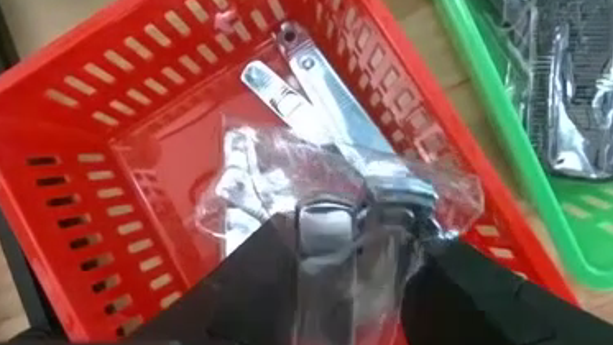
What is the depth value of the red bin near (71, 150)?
17.2cm.
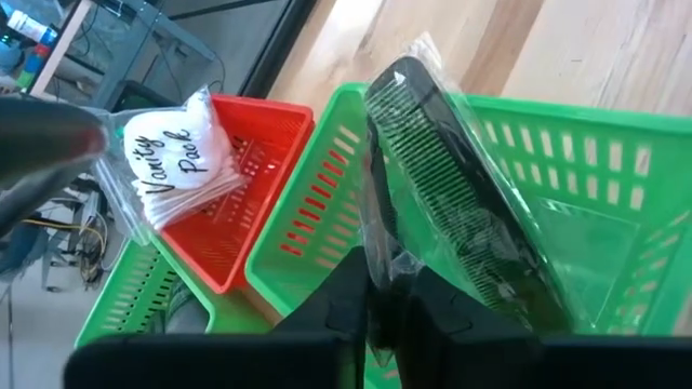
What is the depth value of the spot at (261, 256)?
17.9cm.
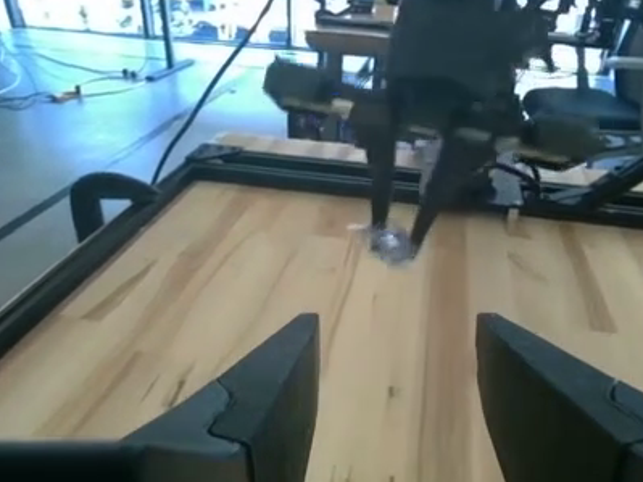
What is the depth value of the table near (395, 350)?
42.6cm.
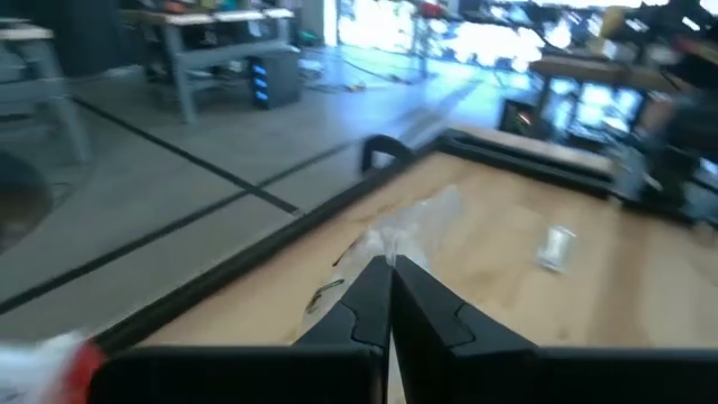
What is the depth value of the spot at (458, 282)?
40.5cm.
